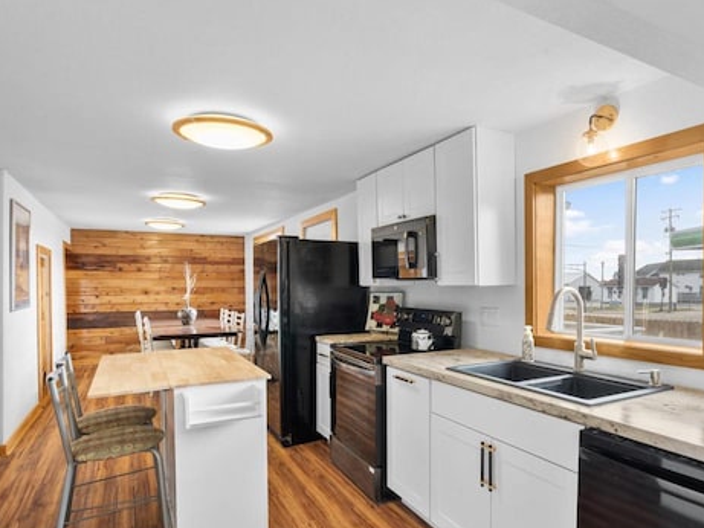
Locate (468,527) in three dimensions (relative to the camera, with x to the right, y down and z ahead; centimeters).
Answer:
(54, 123, 204)

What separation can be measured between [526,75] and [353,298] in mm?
2537

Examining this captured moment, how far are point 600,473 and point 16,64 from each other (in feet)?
8.82

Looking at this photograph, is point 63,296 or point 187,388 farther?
point 63,296

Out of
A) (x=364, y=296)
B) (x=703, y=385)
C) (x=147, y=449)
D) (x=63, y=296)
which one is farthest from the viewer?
(x=63, y=296)

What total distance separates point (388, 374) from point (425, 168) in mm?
1372

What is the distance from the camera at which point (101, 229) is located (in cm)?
787

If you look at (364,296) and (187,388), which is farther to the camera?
(364,296)

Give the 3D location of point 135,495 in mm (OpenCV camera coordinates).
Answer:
(-1387, 1492, 2945)

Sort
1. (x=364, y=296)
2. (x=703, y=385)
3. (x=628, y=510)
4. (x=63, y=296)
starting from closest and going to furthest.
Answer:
(x=628, y=510)
(x=703, y=385)
(x=364, y=296)
(x=63, y=296)

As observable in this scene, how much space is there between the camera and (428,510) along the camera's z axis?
2.34m

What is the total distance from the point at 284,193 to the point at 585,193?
9.97ft

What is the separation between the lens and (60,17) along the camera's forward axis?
1.61m

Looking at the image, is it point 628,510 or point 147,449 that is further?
point 147,449

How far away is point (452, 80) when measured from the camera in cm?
204

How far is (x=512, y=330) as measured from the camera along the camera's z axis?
271 centimetres

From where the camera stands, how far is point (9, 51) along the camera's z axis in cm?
185

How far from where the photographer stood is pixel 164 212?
6.27 meters

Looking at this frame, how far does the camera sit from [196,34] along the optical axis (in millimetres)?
1706

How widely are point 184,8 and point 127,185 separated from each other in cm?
325

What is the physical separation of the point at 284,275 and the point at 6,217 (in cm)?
222

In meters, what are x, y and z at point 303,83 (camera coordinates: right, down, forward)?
(-0.21, -0.81, 2.11)

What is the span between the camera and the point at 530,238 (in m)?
2.60
